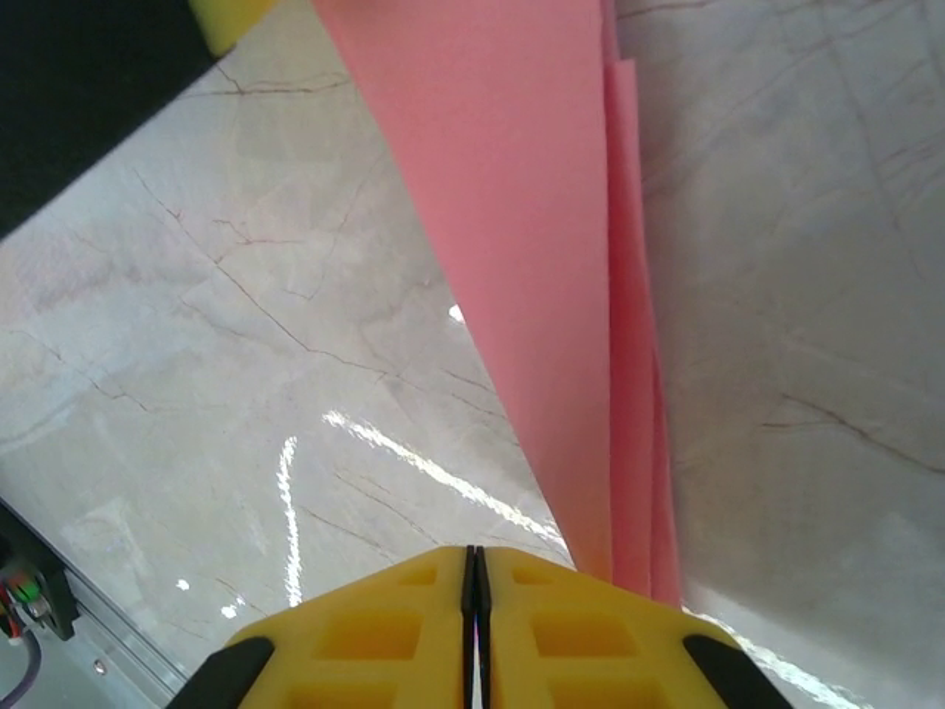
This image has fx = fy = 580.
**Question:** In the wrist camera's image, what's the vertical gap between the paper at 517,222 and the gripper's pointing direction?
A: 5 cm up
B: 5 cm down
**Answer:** A

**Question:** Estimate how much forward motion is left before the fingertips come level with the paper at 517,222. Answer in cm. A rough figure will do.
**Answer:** 2 cm

